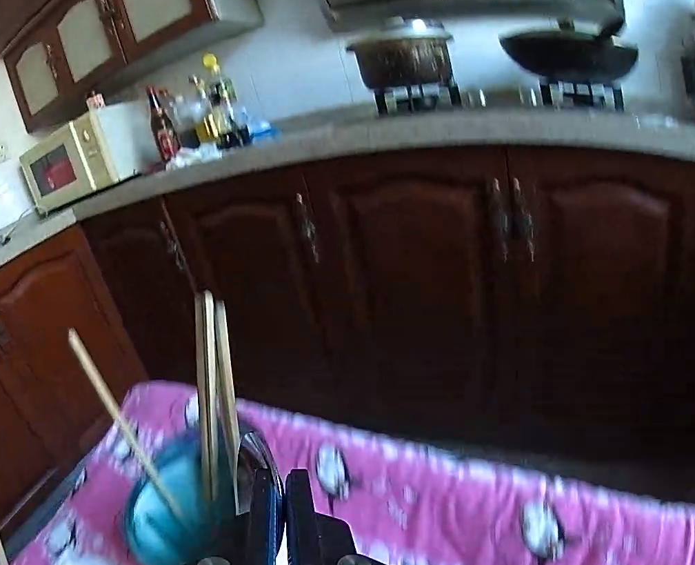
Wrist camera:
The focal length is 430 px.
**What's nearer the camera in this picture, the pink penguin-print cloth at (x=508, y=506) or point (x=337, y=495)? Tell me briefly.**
The pink penguin-print cloth at (x=508, y=506) is closer.

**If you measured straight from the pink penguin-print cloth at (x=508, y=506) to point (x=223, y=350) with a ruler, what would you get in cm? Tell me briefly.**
It's about 24.8 centimeters.

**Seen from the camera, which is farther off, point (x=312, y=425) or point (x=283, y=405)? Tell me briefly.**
Point (x=283, y=405) sits farther back.

